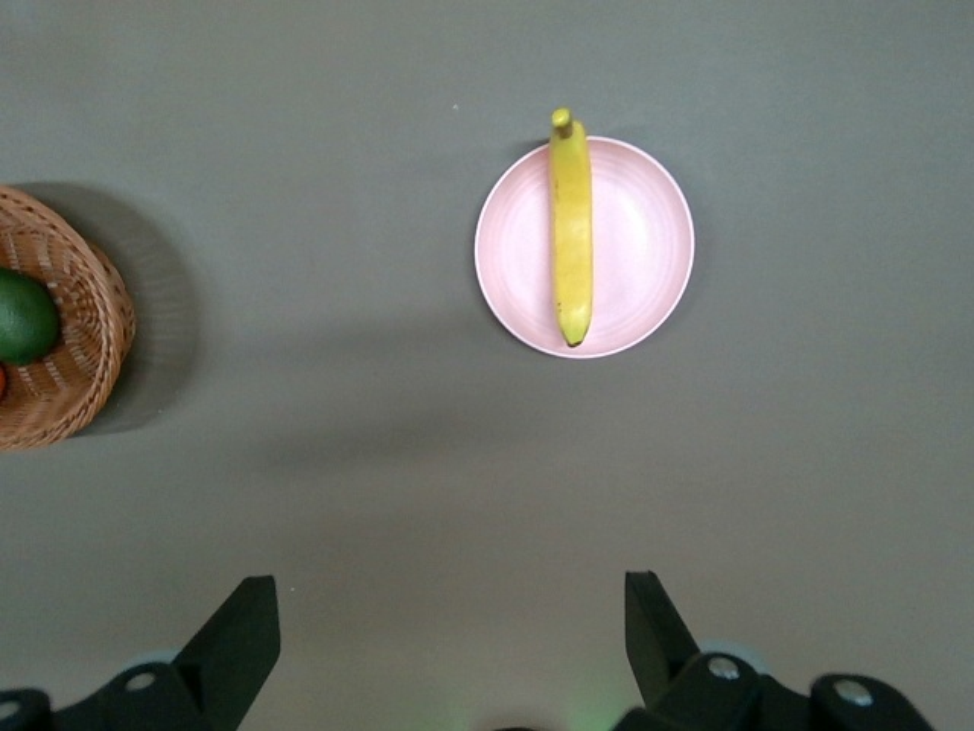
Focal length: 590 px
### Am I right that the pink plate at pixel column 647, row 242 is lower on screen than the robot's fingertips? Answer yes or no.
No.

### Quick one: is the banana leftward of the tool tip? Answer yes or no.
No.

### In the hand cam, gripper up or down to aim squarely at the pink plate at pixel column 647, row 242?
Up.

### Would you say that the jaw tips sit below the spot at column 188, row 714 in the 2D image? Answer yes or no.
No.

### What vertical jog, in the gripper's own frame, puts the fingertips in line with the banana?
Up by 13.9 centimeters.

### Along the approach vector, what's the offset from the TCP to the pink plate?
39.7 centimeters.

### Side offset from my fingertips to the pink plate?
Right by 16.0 centimeters.

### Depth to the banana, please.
50.5 centimeters.

